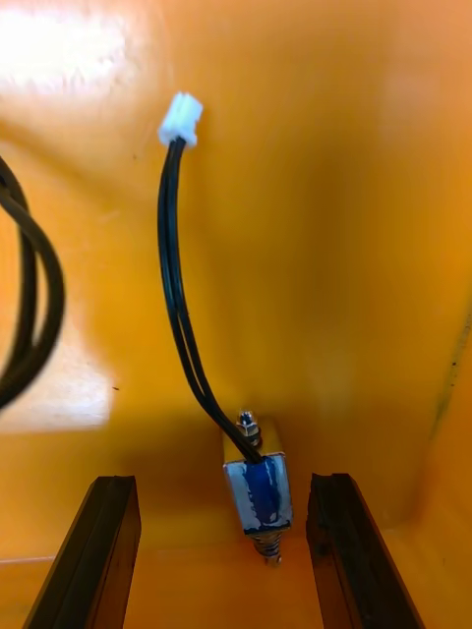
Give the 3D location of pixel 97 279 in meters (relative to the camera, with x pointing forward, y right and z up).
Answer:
(0.084, -0.028, 0.006)

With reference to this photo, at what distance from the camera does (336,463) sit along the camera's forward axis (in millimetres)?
115

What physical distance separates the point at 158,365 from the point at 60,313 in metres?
0.03

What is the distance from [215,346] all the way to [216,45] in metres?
0.06

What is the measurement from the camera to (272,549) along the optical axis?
0.12 metres

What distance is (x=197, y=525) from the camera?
11.9 cm

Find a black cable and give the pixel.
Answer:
(177, 295)

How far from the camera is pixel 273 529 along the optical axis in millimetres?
103

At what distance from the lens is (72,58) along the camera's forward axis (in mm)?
67

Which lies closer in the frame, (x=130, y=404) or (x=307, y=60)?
(x=307, y=60)

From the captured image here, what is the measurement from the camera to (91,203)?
7.8 cm

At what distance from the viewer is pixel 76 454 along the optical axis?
103 millimetres

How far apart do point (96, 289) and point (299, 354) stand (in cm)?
5.1

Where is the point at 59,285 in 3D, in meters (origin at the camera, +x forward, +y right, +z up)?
(0.083, -0.036, 0.004)

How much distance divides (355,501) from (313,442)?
2.3 cm

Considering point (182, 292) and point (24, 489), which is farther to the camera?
point (24, 489)

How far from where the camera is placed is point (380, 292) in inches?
3.66
